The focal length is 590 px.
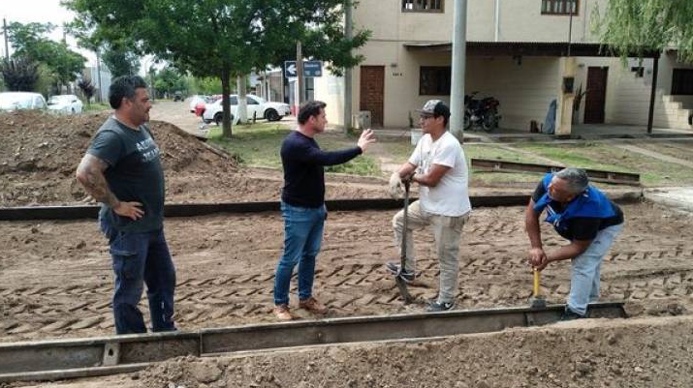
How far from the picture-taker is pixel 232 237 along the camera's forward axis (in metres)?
7.25

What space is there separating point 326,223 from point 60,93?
40.4m

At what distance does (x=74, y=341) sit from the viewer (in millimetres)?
3667

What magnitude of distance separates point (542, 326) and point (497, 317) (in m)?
0.36

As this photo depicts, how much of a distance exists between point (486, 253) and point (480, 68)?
19245mm

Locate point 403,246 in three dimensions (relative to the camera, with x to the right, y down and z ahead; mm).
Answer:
(505, 463, 5180)

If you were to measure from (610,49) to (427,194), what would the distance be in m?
14.7

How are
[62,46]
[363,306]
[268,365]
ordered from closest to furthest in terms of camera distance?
[268,365], [363,306], [62,46]

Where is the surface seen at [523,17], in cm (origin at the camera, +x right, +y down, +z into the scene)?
(713, -709, 2362)

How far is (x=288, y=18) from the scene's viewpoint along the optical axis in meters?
18.4

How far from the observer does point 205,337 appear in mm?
3849

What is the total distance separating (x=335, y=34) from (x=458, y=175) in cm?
1560

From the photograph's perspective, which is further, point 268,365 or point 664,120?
point 664,120

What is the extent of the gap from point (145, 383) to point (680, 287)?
16.5ft

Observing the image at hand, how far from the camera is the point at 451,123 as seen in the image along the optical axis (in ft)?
39.2

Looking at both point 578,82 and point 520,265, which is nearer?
point 520,265

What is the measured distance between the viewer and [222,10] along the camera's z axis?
1749cm

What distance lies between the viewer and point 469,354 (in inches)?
142

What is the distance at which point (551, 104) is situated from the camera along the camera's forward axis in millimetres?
20354

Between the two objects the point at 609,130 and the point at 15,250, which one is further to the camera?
the point at 609,130

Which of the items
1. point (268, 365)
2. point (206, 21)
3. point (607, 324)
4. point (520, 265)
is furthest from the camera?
point (206, 21)

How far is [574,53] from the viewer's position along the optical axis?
19.9m

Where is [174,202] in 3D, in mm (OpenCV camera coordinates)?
(-2655, 135, 9055)
